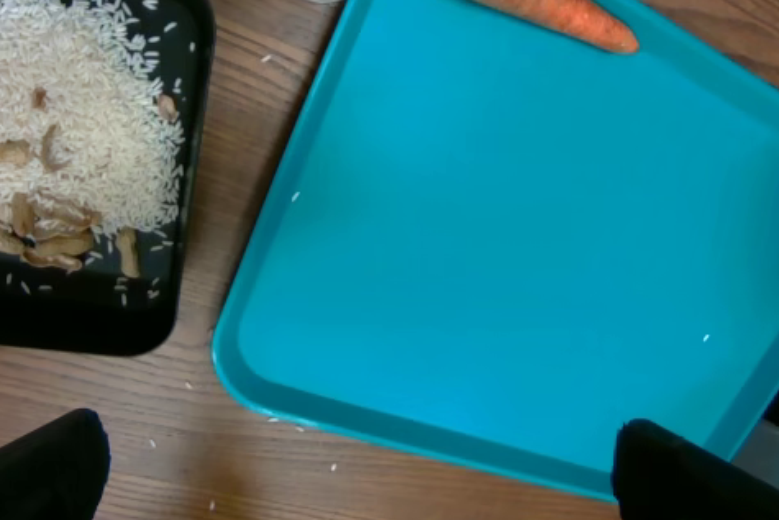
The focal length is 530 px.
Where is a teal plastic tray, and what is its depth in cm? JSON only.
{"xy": [569, 230], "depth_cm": 33.9}
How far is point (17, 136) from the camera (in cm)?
25.7
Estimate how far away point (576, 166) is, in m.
0.325
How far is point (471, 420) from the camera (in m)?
0.373
